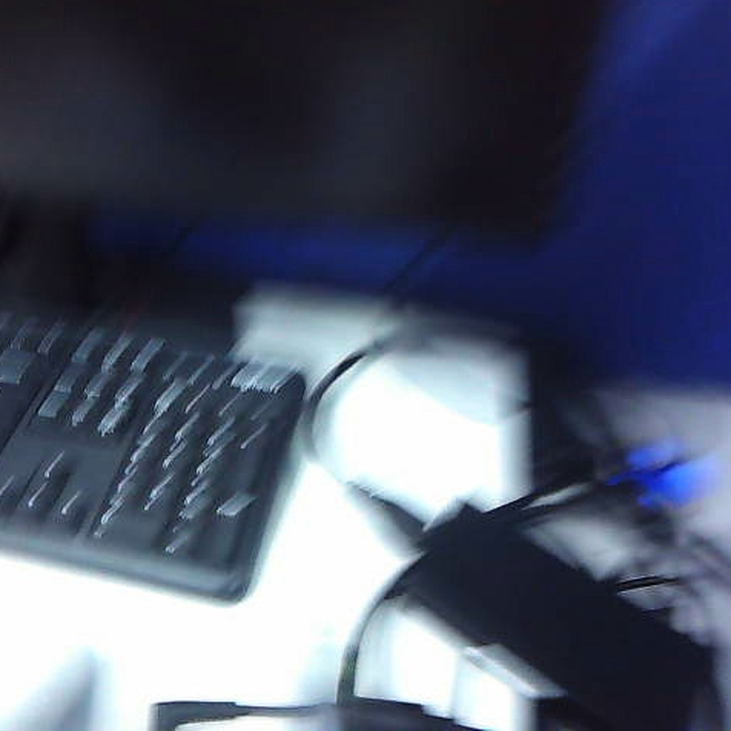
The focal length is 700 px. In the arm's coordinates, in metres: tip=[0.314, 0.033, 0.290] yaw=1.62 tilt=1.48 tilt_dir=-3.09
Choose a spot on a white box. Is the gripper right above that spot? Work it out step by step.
White box: pixel (430, 424)
Where the gripper would land: below the image
Error right in the image ≈ 0.098 m
Error up in the image ≈ 0.274 m
Image right, in the arm's axes = (cos(yaw), sin(yaw)) = (cos(1.62), sin(1.62)) = (-0.049, 0.999)
Image up, in the arm's axes = (-sin(yaw), cos(yaw)) = (-0.999, -0.049)
Move = error right * image right + error up * image up = 0.098 * (-0.049, 0.999) + 0.274 * (-0.999, -0.049) = (-0.279, 0.084) m
New position = tip + move = (0.314, 0.033) + (-0.279, 0.084) = (0.035, 0.117) m
Length of the move = sqrt((-0.279)^2 + 0.084^2) = 0.291 m
Lined up (within 0.02 m)? 0.291 >= 0.02, so no
